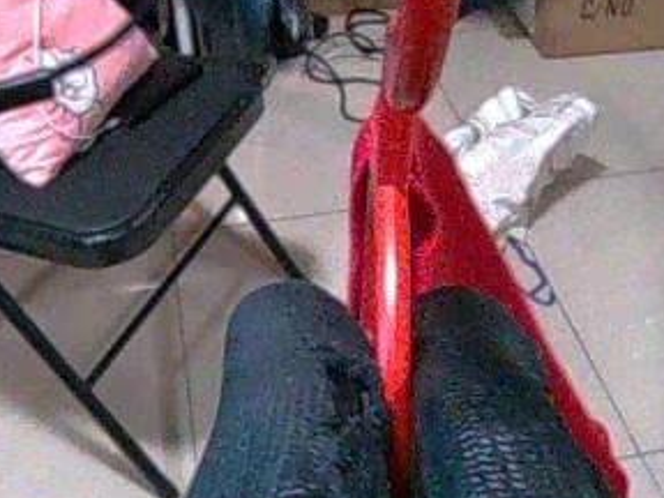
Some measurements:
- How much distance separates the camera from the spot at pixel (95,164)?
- About 100.8 cm
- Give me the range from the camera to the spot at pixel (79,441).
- About 118.2 cm
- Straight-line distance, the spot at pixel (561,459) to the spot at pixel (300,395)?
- About 1.9 cm
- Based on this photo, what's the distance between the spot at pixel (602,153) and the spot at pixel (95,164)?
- About 90.9 cm
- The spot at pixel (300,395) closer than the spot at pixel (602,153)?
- Yes
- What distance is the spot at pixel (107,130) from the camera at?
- About 105.2 cm
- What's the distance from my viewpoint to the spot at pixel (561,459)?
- About 6.5 cm
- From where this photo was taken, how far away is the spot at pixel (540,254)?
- About 138.6 cm
